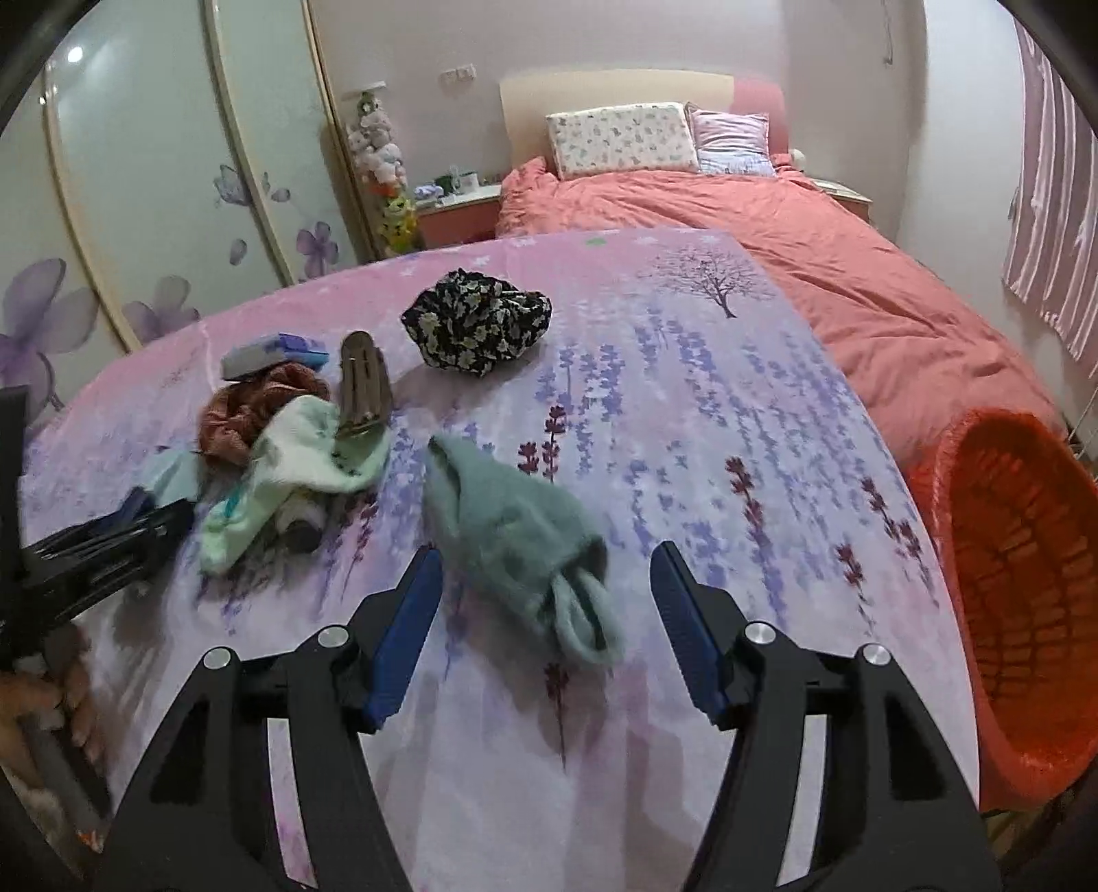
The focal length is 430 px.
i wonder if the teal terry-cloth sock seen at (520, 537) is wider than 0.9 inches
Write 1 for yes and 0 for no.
1
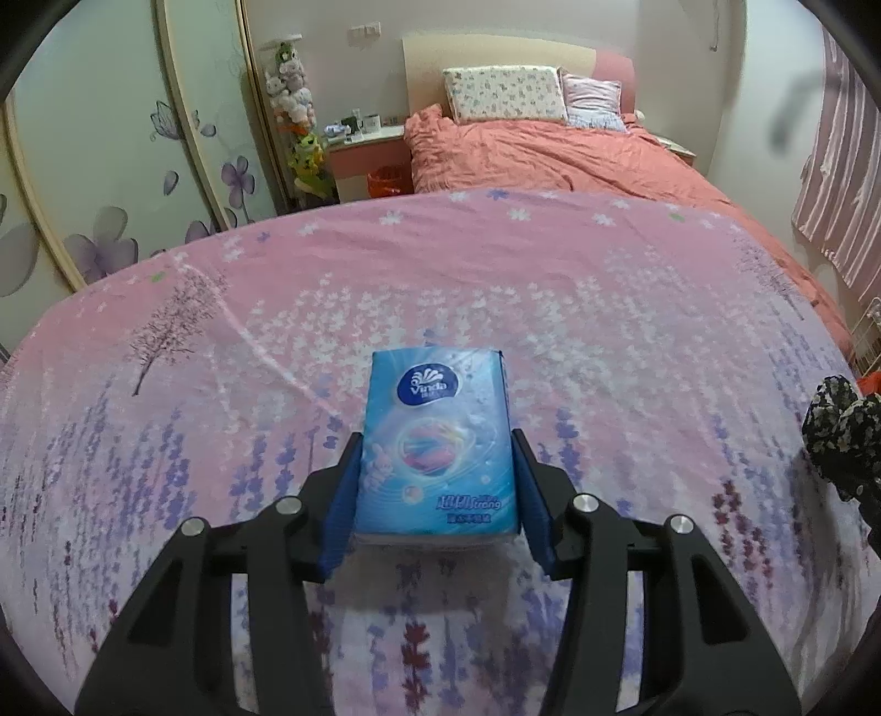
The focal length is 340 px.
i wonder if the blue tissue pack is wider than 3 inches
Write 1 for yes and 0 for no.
0
